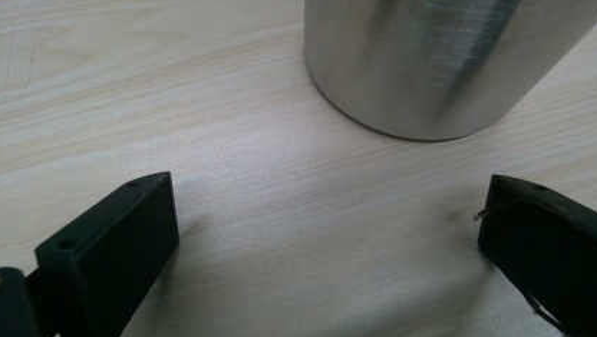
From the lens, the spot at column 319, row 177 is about 10.4 centimeters away.
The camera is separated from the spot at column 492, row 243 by 8.0 centimeters.
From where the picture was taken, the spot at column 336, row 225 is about 9.7 centimeters away.
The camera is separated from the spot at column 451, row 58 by 7.8 centimeters.
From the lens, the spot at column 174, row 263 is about 9.2 centimeters away.
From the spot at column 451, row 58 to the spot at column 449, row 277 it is 6.1 centimeters.
